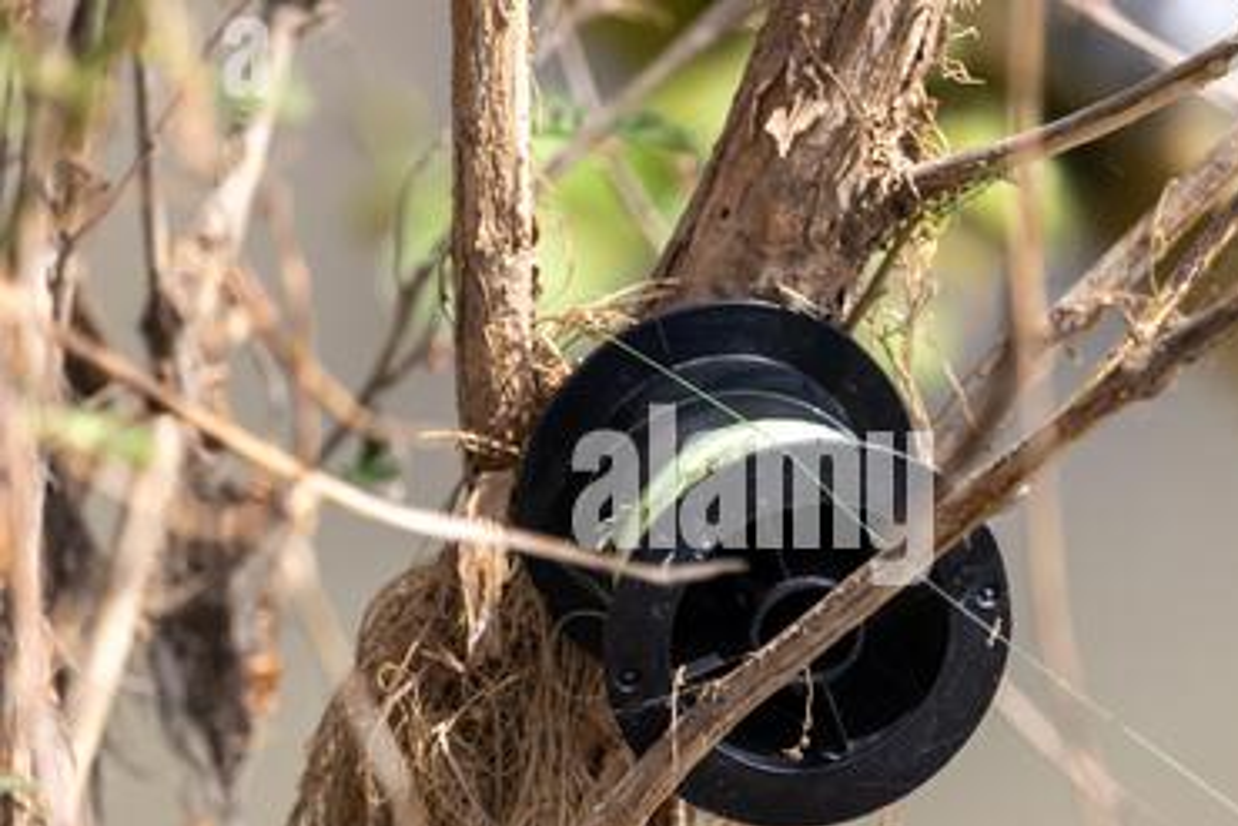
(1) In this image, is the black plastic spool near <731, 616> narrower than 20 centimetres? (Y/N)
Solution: Y.
